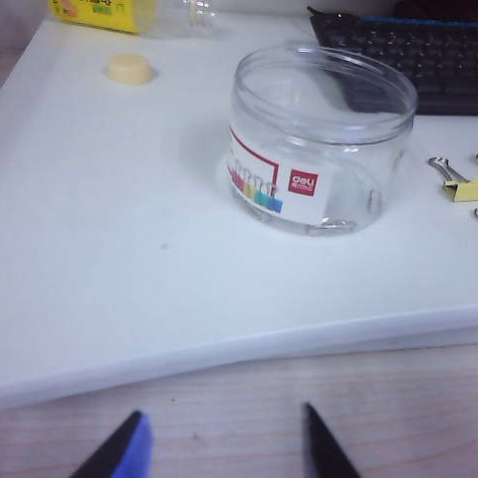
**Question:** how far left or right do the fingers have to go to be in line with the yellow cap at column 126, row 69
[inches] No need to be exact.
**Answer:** Left by 4 inches.

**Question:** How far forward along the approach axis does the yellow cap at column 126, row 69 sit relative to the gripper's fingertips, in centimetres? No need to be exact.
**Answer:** ~31 centimetres.

